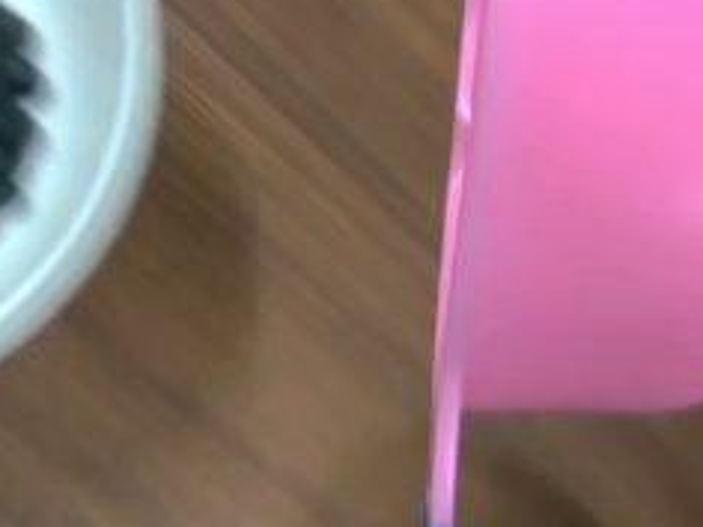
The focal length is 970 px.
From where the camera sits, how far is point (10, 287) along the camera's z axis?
0.844ft

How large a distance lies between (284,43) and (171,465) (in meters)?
0.149

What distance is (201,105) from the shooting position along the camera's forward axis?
0.331 m

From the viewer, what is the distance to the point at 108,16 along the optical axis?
9.20 inches

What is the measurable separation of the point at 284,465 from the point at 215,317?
5.6 centimetres

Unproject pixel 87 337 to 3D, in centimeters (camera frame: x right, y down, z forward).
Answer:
(-8.2, 2.4, 31.3)

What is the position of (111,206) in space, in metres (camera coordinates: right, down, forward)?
(-0.052, -0.012, 0.219)

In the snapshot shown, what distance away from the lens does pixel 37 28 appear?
268 mm

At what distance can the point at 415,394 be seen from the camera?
0.349m

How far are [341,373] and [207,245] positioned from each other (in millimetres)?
64

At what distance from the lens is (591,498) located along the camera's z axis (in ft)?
1.220

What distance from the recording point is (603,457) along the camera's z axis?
375 mm

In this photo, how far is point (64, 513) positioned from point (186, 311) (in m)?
0.074

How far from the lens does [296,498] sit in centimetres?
33.2

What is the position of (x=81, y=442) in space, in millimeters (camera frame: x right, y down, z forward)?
(-84, 57, 310)

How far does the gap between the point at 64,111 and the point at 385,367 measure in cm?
14.2

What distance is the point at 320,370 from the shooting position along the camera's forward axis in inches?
13.31
